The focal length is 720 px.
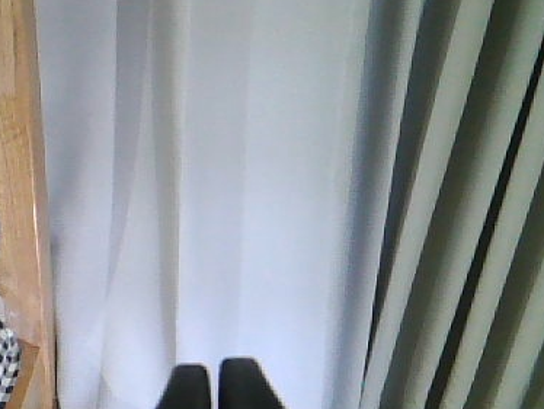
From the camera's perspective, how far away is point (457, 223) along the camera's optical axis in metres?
1.161

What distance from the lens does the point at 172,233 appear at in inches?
36.82

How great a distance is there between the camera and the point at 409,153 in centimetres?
110.4

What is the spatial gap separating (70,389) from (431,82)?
26.64 inches

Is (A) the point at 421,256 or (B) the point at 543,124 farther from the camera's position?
(A) the point at 421,256

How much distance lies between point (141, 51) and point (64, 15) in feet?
0.340

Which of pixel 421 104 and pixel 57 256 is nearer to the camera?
pixel 57 256

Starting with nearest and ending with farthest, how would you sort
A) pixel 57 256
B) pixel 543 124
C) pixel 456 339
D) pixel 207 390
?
pixel 207 390
pixel 57 256
pixel 543 124
pixel 456 339

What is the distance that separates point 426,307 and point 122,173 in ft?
1.912

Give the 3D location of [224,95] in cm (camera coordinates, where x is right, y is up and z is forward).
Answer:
(-5.9, 13.6, 90.7)

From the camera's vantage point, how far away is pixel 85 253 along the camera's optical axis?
0.984 m

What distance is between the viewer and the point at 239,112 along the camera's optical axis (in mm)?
933

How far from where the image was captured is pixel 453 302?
3.985ft

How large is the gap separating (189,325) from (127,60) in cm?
36.4

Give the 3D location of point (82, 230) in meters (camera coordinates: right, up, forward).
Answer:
(-0.261, -0.036, 0.975)

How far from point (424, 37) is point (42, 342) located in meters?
0.667

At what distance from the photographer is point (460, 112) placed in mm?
1066

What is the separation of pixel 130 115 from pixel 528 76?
0.547 meters

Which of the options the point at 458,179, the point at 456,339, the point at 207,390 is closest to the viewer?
the point at 207,390

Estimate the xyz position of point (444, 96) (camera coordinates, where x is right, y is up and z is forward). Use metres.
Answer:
(0.239, 0.149, 1.041)

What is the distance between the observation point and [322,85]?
926mm

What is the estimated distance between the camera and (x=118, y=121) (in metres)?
0.948
